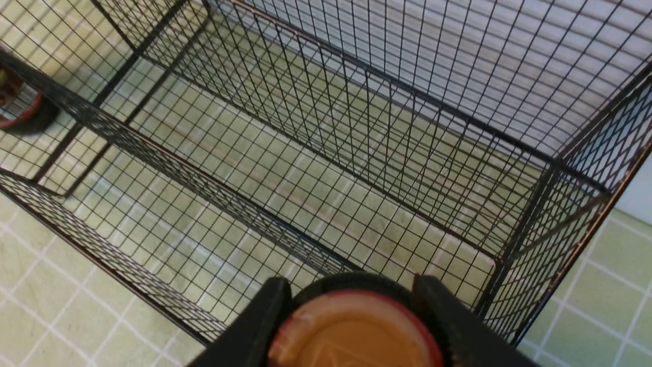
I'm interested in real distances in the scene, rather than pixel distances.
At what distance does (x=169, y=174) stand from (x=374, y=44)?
222 millimetres

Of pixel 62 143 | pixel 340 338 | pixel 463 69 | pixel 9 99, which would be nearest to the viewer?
pixel 340 338

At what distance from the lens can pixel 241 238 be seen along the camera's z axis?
1.346ft

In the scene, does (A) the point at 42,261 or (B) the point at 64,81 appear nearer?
(A) the point at 42,261

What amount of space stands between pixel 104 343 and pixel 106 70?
0.277 metres

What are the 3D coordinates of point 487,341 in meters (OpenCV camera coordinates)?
(0.027, 0.027, 0.083)

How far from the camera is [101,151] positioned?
1.501 ft

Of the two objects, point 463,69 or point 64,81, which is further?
point 64,81

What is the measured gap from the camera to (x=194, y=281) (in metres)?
0.403

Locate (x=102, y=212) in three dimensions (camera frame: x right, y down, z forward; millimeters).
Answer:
(-220, 20, 438)

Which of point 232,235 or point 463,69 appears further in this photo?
point 232,235

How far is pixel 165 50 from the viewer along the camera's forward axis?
49.0 centimetres

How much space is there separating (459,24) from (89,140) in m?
0.370

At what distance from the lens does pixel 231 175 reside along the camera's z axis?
43.2 centimetres

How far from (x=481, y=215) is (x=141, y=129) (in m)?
0.334

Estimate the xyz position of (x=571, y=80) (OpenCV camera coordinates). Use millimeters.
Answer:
(147, -69, 290)

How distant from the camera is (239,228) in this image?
414mm

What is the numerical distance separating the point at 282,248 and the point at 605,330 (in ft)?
0.857

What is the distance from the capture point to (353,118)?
0.433m

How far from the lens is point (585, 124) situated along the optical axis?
32.4 cm

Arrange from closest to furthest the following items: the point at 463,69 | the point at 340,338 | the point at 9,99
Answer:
the point at 340,338, the point at 463,69, the point at 9,99

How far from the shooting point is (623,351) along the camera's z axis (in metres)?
0.346

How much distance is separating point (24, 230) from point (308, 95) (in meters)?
0.302
